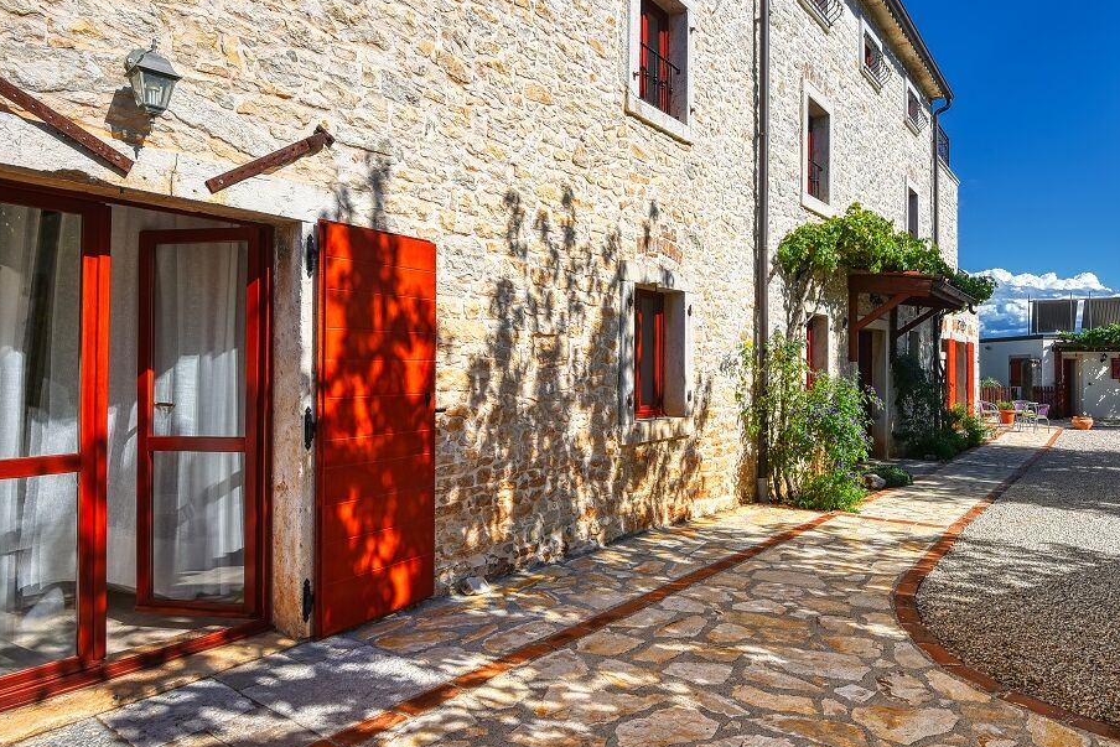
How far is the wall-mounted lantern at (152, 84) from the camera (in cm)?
297.9
